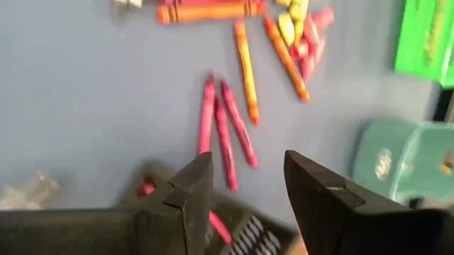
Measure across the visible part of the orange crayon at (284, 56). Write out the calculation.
True span ≈ 9.4 cm
Endpoints: (265, 16), (307, 102)
Span in pixels = √((307 − 265)² + (102 − 16)²) = 96 px
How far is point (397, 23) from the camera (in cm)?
27.2
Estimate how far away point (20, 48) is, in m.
0.137
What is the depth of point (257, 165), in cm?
22.7
